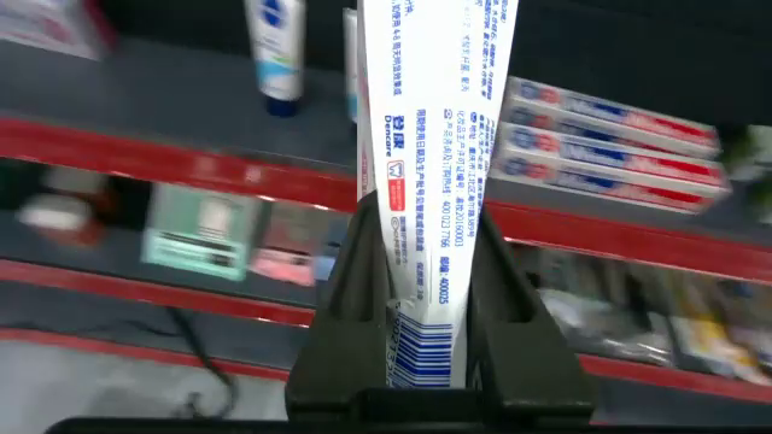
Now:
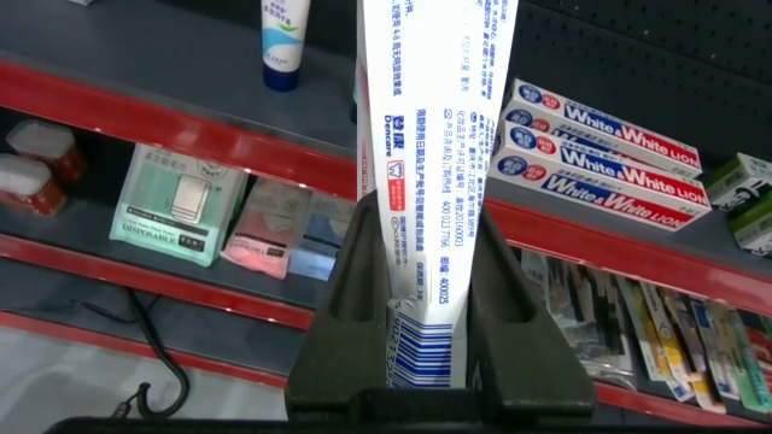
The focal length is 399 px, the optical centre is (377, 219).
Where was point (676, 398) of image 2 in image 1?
[713, 372]
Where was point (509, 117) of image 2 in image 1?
[510, 117]
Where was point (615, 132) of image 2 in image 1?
[621, 119]
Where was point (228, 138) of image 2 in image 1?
[241, 169]
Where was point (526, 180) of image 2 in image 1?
[529, 178]
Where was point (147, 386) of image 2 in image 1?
[197, 394]
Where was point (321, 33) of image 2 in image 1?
[319, 56]
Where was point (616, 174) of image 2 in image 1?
[623, 163]
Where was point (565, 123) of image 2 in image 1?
[567, 117]
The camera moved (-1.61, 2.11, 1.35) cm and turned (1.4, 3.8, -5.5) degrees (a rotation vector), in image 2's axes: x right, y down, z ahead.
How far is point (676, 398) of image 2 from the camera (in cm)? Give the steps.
Match in image 1: (713, 372)
Lens distortion: too large to triangulate
Depth ≈ 75.4 cm
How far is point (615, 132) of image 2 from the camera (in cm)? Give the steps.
Match in image 1: (621, 119)
Lens distortion: small
Corrected for the turn = (621, 119) rotated by (-1.4, -3.8, 5.5) degrees = (592, 154)
Parallax in x = 592 − 615 = -23 px
Pixels from centre = 592 − 377 = 215 px
Depth = (focal length × move right − pixels from centre × move ahead) / parallax = (399 × (-1.61) − 215 × 1.35) / (-23) = (-642.39 − 290.25) / (-23) = -932.64 / (-23) = 40.5 cm
